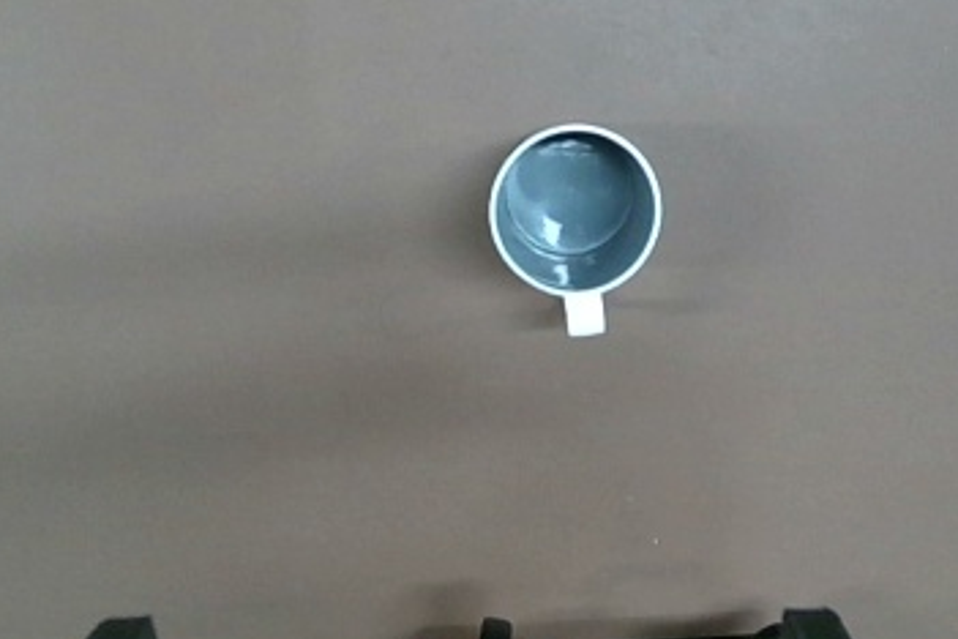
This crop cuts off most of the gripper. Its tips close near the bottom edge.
Based on the hand-eye camera, up or down to aim at the cup located at (574, 214)?
up
For alignment with the cup located at (574, 214), what lateral step should the arm take in meters?
right: 0.033 m
gripper pushed 0.3 m where it points... still short of the cup located at (574, 214)? Return a boolean.
true
